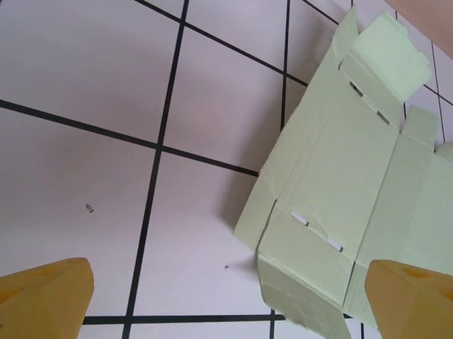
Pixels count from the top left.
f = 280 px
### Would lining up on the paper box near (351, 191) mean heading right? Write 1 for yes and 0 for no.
1

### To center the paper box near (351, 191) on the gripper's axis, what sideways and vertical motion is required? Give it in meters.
right by 0.118 meters; down by 0.063 meters

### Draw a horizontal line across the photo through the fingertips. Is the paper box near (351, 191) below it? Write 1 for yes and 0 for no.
0

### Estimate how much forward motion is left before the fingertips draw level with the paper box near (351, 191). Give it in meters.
about 0.162 meters

